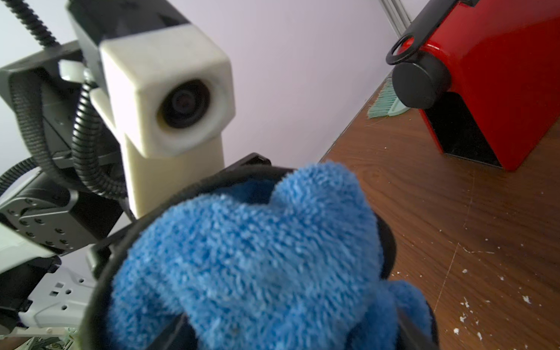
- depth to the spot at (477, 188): 13.3 inches.
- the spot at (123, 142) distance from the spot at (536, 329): 13.9 inches.
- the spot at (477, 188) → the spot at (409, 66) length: 7.3 inches.
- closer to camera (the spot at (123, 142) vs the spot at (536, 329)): The spot at (123, 142).
